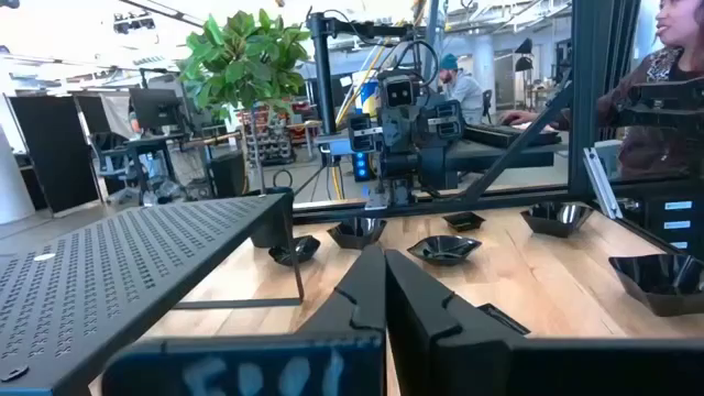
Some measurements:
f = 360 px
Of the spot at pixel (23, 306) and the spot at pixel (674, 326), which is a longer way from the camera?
the spot at pixel (674, 326)
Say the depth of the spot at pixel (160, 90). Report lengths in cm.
approximately 369.2 cm
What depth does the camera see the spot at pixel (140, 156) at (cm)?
approximately 362.3 cm
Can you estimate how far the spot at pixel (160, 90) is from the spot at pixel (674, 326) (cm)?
approximately 427.5 cm
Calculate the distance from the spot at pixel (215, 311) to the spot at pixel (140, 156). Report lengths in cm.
approximately 370.1 cm
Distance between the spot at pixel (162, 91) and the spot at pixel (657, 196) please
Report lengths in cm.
approximately 413.6 cm
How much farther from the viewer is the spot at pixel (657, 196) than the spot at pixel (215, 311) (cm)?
approximately 16.9 cm
